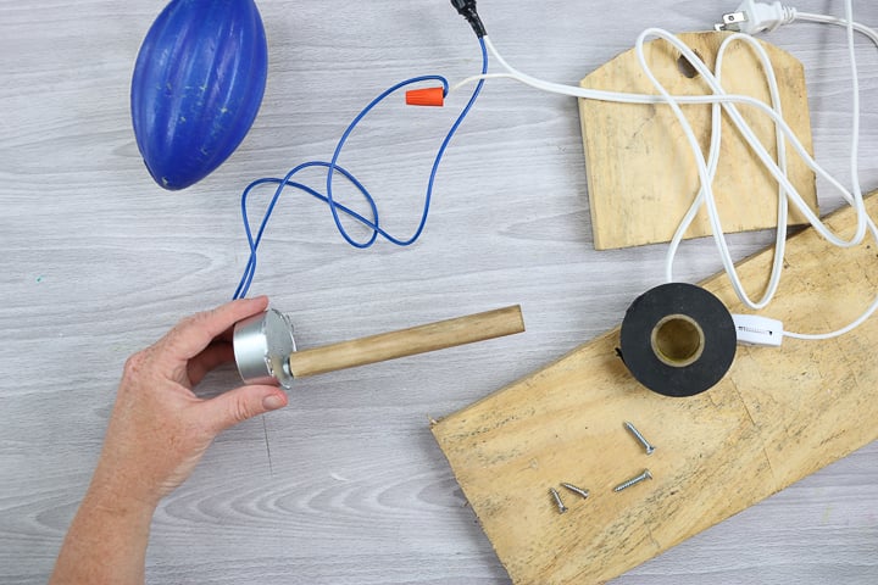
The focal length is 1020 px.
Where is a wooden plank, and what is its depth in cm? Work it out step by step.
Location: (662, 152)
Endpoints: (589, 184), (806, 99)
Size in pixels = sqrt((806 - 589)**2 + (184 - 99)**2) = 233 px
Physical size ~ 17.2 cm
Distance from the camera = focal length * physical size / size in pixels = 1020 * 17.2 / 233 = 75.3 cm
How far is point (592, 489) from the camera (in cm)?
74.3
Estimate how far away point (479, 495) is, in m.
0.740
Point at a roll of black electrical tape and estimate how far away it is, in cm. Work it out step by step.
Location: (678, 339)
Endpoints: (622, 326), (734, 354)
Size in pixels = sqrt((734 - 622)**2 + (354 - 326)**2) = 115 px
Physical size ~ 8.0 cm
Distance from the camera = focal length * physical size / size in pixels = 1020 * 8.0 / 115 = 71.0 cm
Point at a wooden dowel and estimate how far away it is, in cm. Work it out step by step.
Location: (406, 341)
Endpoints: (289, 366), (523, 319)
Size in pixels = sqrt((523 - 289)**2 + (366 - 319)**2) = 239 px
Physical size ~ 15.7 cm
Distance from the camera = focal length * physical size / size in pixels = 1020 * 15.7 / 239 = 67.0 cm
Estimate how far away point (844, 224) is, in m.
0.759
